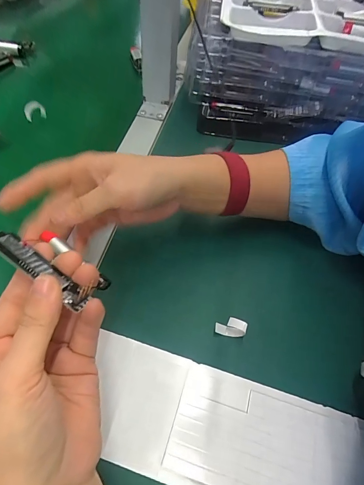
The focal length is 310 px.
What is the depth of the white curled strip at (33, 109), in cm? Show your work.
Edge pixels: (24, 114), (45, 108)
Physical size: about 2.9 cm
Apparent size = sqrt((45 - 24)^2 + (114 - 108)^2) = 22 px
Distance from the camera = focal length * physical size / apparent size = 310 * 2.9 / 22 = 40.9 cm
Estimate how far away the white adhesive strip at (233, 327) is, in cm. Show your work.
Edge pixels: (215, 324), (246, 330)
Physical size: about 2.8 cm
Apparent size = sqrt((246 - 215)^2 + (330 - 324)^2) = 32 px
Distance from the camera = focal length * physical size / apparent size = 310 * 2.8 / 32 = 27.1 cm
